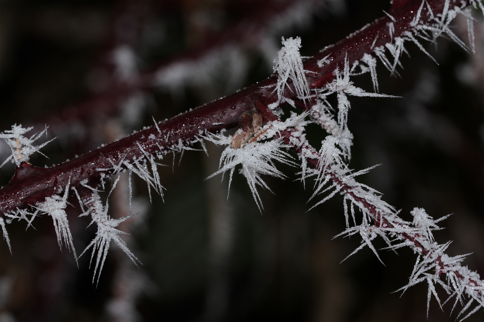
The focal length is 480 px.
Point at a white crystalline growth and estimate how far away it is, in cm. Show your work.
Pixel: (258, 154)
Edges: (206, 178), (307, 114)
Size in pixels = √((307 - 206)² + (178 - 114)²) = 120 px
Real size ≈ 2.3 cm
Depth = focal length × real size / size in pixels = 480 × 2.3 / 120 = 9.2 cm
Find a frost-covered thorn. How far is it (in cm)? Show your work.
Pixel: (59, 217)
Edges: (54, 195), (76, 261)
Size in pixels = √((76 - 54)² + (261 - 195)²) = 70 px
Real size ≈ 1.4 cm
Depth = focal length × real size / size in pixels = 480 × 1.4 / 70 = 9.6 cm
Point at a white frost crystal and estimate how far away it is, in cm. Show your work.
Pixel: (291, 69)
Edges: (288, 38), (299, 97)
Size in pixels = √((299 - 288)² + (97 - 38)²) = 60 px
Real size ≈ 1.2 cm
Depth = focal length × real size / size in pixels = 480 × 1.2 / 60 = 9.6 cm
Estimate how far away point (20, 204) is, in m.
0.099
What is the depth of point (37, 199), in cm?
9.9
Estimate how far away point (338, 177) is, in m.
0.090
